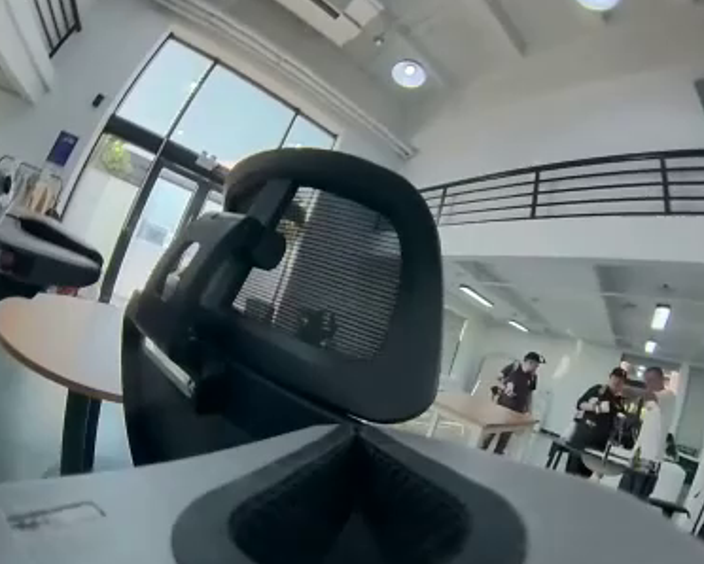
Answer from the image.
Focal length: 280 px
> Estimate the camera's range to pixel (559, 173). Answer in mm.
About 2829 mm
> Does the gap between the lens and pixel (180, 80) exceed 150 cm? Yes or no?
Yes
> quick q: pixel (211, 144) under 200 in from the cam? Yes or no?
Yes
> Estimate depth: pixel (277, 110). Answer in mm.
About 4435 mm
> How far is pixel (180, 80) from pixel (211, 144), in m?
About 1.156 m
